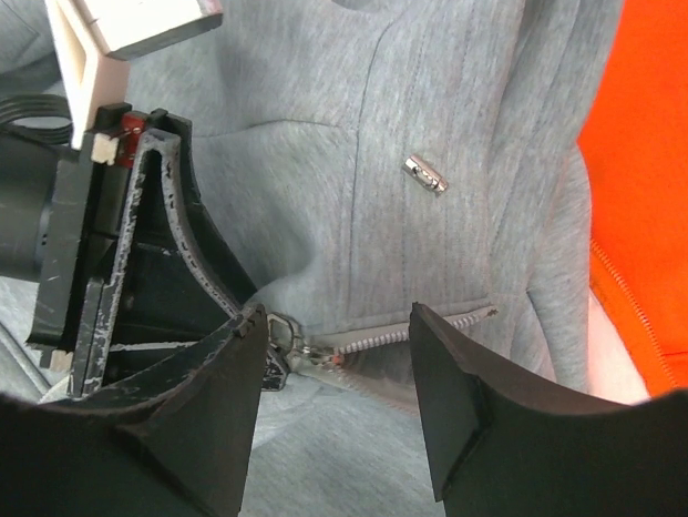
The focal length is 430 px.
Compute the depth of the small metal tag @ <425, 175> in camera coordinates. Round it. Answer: approx. 20cm
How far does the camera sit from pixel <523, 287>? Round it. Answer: approx. 20cm
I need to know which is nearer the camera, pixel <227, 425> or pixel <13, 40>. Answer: pixel <227, 425>
